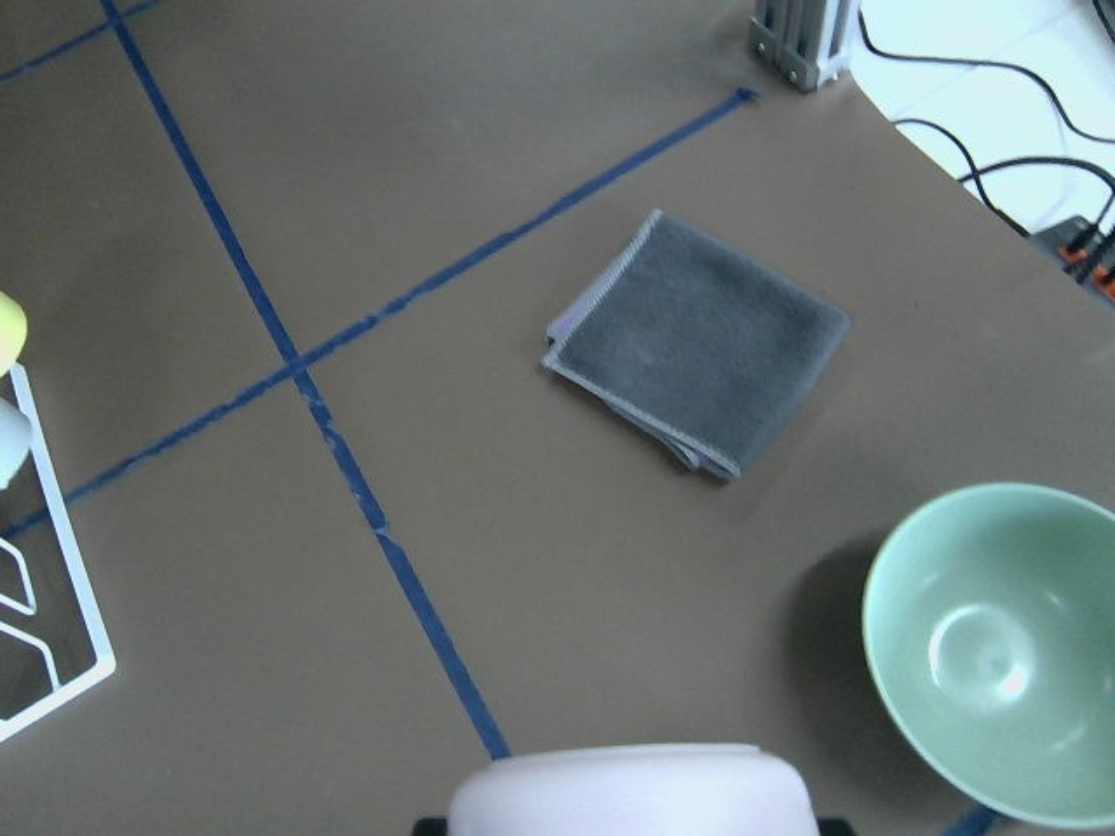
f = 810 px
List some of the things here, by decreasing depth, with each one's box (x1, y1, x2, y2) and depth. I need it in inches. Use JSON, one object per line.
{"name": "gray folded cloth", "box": [542, 211, 848, 479], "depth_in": 17.9}
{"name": "yellow cup", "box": [0, 291, 28, 378], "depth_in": 17.3}
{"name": "light green bowl", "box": [862, 484, 1115, 829], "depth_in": 14.4}

